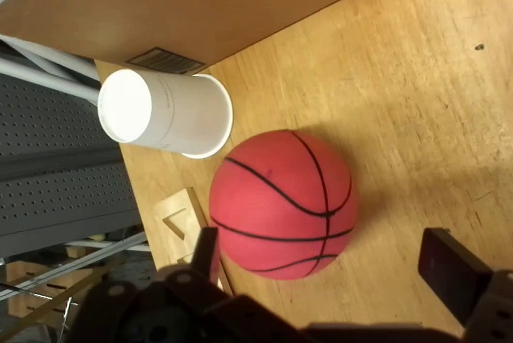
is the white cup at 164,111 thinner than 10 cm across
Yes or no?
yes
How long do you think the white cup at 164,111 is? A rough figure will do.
approximately 13 cm
